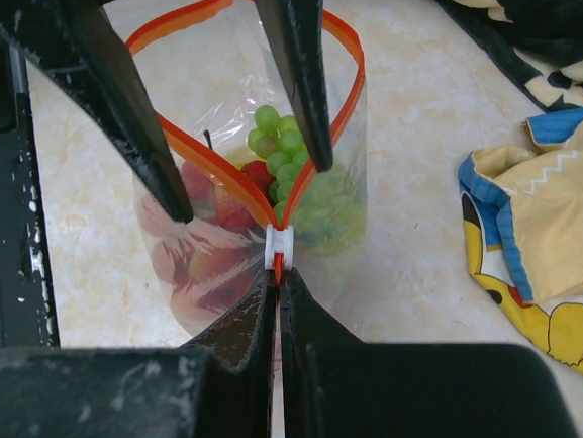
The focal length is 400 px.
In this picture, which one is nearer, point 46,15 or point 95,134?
point 46,15

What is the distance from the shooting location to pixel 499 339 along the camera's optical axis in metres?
0.371

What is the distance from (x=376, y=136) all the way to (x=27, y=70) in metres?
0.414

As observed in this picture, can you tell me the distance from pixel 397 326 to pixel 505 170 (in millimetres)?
191

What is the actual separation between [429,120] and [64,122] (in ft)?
1.352

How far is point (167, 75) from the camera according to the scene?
0.461 metres

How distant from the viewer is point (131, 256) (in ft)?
1.270

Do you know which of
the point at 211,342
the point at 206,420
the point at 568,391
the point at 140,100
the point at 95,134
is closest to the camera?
the point at 206,420

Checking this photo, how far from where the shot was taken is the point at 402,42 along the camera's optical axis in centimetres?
48.9

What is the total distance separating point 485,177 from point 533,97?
0.174 metres

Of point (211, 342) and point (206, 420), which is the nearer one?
point (206, 420)

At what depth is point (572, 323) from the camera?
36.5 centimetres

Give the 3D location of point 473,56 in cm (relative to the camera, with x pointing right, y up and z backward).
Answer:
(22.5, 20.1, -48.5)

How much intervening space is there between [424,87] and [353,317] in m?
0.283

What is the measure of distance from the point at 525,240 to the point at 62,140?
19.10 inches

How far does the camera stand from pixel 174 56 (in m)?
0.472

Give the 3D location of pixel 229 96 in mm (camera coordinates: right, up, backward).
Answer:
(-70, 139, -450)

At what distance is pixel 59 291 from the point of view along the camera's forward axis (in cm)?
37.4

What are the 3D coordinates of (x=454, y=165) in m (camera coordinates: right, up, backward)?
(0.178, 0.059, -0.432)

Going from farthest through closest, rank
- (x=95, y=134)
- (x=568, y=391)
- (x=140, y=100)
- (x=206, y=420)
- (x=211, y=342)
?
1. (x=95, y=134)
2. (x=568, y=391)
3. (x=140, y=100)
4. (x=211, y=342)
5. (x=206, y=420)

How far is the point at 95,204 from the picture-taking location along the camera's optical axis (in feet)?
1.328

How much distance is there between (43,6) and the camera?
0.082m

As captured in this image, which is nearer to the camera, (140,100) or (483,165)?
(140,100)
